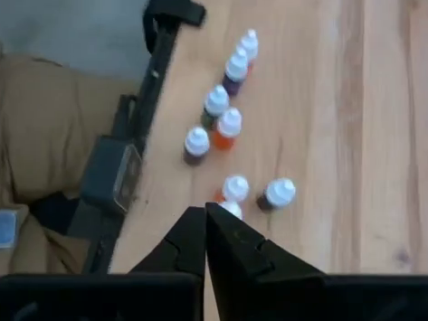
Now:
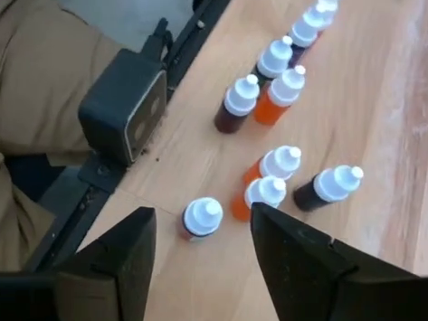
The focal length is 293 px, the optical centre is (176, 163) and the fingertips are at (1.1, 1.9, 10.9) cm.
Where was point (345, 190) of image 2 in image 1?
[285, 198]
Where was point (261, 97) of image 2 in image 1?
[212, 136]
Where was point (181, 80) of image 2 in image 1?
[149, 128]
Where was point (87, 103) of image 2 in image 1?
[84, 188]
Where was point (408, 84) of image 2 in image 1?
[336, 81]
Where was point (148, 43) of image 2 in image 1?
[116, 122]
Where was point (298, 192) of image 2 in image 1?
[260, 199]
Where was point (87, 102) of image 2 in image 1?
[83, 188]
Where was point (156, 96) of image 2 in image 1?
[132, 162]
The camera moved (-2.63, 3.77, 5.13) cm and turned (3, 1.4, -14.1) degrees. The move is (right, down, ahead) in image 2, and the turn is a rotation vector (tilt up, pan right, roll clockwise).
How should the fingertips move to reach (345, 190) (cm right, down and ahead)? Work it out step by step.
Match in image 1: (285, 198)
Lens distortion: small
With the camera's turn undone = (285, 198) rotated by (-3, -1.4, 14.1) degrees = (264, 238)
Shift in x = 264 - 345 = -81 px
Pixels from centre = 264 - 176 = 88 px
Depth = (focal length · move right - pixels from centre · move ahead) / shift = (293 · (-2.63) - 88 · 5.13) / (-81) = (-770.59 - 451.44) / (-81) = -1222.03 / (-81) = 15.1 cm
Right of the camera = (x - centre x) · depth / focal length = (345 - 176) · 15.1 / 293 = 8.7 cm
Down from the camera = (y - centre y) · depth / focal length = (190 - 163) · 15.1 / 293 = 1.4 cm
From the fingertips = (right, down, depth) - fingertips = (8.7, 1.4, 15.1) - (1.1, 1.9, 10.9) = (7.6, -0.5, 4.2) cm
Would the fingertips close on that exact spot? no
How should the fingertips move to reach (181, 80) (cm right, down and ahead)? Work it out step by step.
Match in image 1: (149, 128)
Lens distortion: small
With the camera's turn undone = (149, 128) rotated by (-3, -1.4, 14.1) degrees = (149, 137)
Shift in y = 137 - 80 = 57 px
Pixels from centre = 137 - 163 = -26 px
Depth = (focal length · move down - pixels from centre · move ahead) / shift = (293 · 3.77 - (-26) · 5.13) / 57 = (1104.61 - (-133.38)) / 57 = 1237.99 / 57 = 21.7 cm
Right of the camera = (x - centre x) · depth / focal length = (181 - 176) · 21.7 / 293 = 0.4 cm
Down from the camera = (y - centre y) · depth / focal length = (80 - 163) · 21.7 / 293 = -6.1 cm
From the fingertips = (right, down, depth) - fingertips = (0.4, -6.1, 21.7) - (1.1, 1.9, 10.9) = (-0.7, -8.0, 10.8) cm
Would the fingertips close on that exact spot? no
